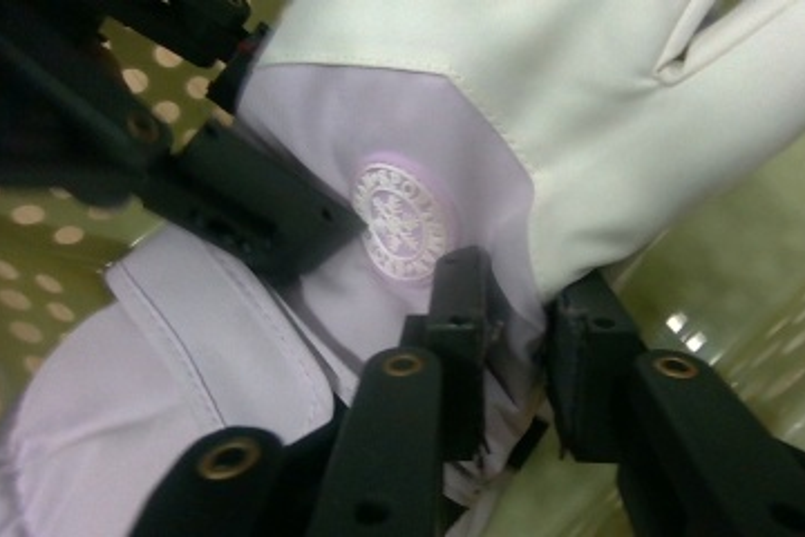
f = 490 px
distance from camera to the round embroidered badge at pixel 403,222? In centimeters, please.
~9.3 cm

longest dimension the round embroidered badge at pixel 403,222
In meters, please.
~0.023 m

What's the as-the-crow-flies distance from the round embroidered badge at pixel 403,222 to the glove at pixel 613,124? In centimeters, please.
~4.1 cm

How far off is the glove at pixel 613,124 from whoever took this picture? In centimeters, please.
~7.8 cm

